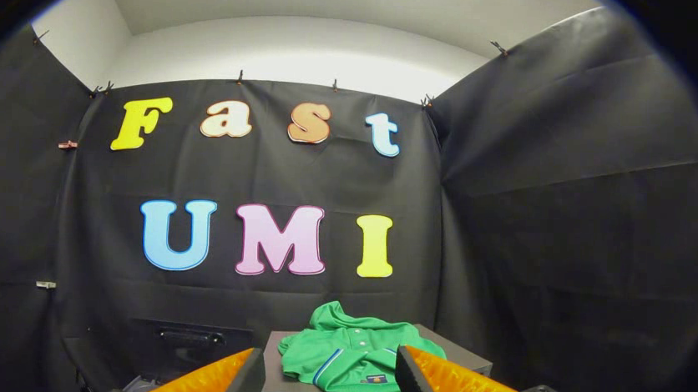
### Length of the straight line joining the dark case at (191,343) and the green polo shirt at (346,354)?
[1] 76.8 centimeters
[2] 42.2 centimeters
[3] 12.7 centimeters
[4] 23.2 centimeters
2

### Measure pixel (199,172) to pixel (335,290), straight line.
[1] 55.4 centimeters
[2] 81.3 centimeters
2

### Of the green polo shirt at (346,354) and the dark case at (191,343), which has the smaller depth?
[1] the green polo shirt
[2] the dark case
1

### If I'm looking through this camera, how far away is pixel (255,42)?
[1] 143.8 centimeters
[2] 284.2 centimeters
1

